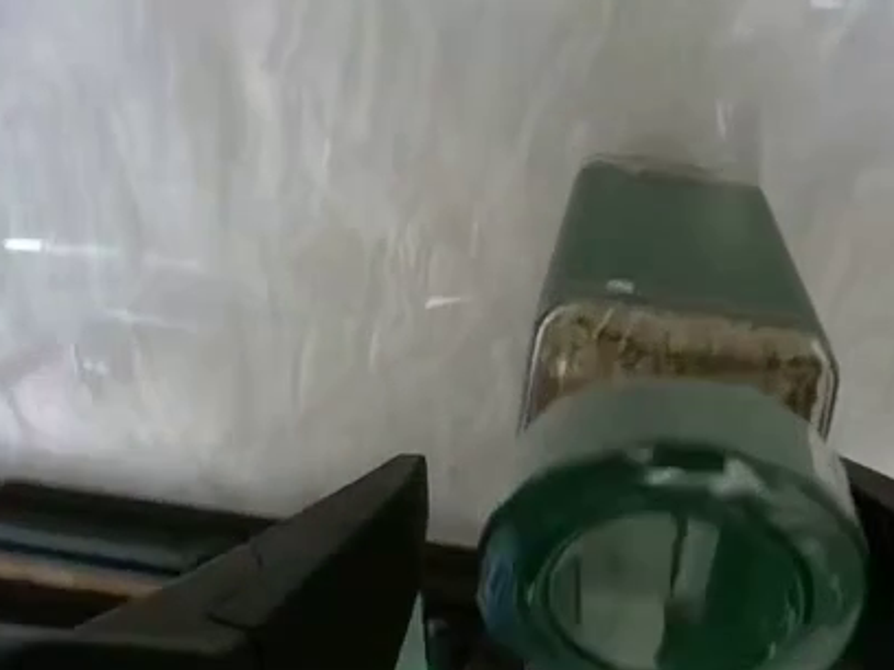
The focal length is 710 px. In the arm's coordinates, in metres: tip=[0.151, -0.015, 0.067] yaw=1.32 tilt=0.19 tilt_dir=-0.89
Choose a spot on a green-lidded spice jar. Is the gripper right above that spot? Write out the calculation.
Green-lidded spice jar: pixel (680, 353)
Spot straight below the gripper: (632, 281)
Offset right in the image ≈ 0.007 m
Offset up in the image ≈ 0.024 m (as if seen from straight overhead; perspective puts the point's pixel below the landing spot)
Image right, in the arm's axes = (cos(yaw), sin(yaw)) = (cos(1.32), sin(1.32)) = (0.248, 0.969)
Image up, in the arm's axes = (-sin(yaw), cos(yaw)) = (-0.969, 0.248)
Move = offset right × image right + offset up × image up = 0.007 × (0.248, 0.969) + 0.024 × (-0.969, 0.248) = (-0.022, 0.013) m
Goal = tip + move = (0.151, -0.015) + (-0.022, 0.013) = (0.129, -0.002) m
Distance to move = √((-0.022)² + 0.013²) = 0.026 m
Lined up (within 0.02 m)? 0.026 ≥ 0.02, so no
